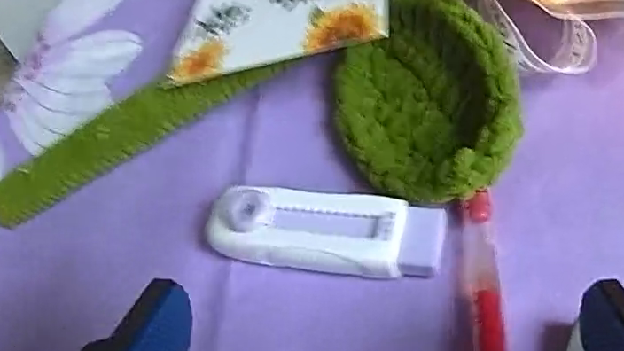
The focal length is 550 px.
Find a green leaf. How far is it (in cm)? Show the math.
Position in the image: (426, 111)
Endpoints: (363, 178), (497, 29)
Size in pixels = sqrt((497 - 363)^2 + (178 - 29)^2) = 200 px
True size: about 6.6 cm
Depth = focal length * true size / size in pixels = 550 * 6.6 / 200 = 18.1 cm
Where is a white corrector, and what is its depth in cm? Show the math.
Position in the image: (324, 239)
Endpoints: (321, 273), (328, 193)
Size in pixels = sqrt((328 - 321)^2 + (273 - 193)^2) = 80 px
True size: about 2.5 cm
Depth = focal length * true size / size in pixels = 550 * 2.5 / 80 = 17.2 cm
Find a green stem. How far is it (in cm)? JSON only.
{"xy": [107, 146], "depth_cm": 20.2}
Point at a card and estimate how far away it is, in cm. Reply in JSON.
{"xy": [284, 13], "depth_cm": 20.3}
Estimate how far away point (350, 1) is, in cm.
19.4
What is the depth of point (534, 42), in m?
0.198
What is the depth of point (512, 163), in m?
0.182
